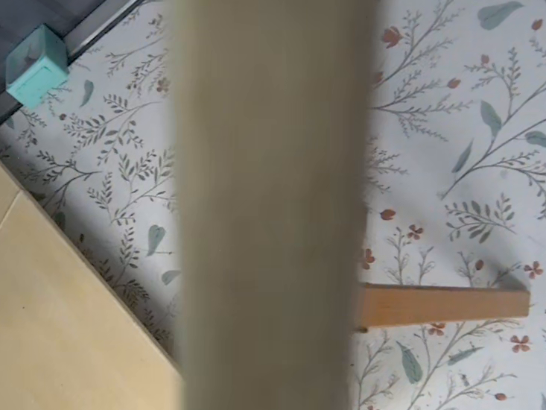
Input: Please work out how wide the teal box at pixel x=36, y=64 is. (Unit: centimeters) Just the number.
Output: 7.5
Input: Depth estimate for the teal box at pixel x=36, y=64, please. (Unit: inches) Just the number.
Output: 19.9
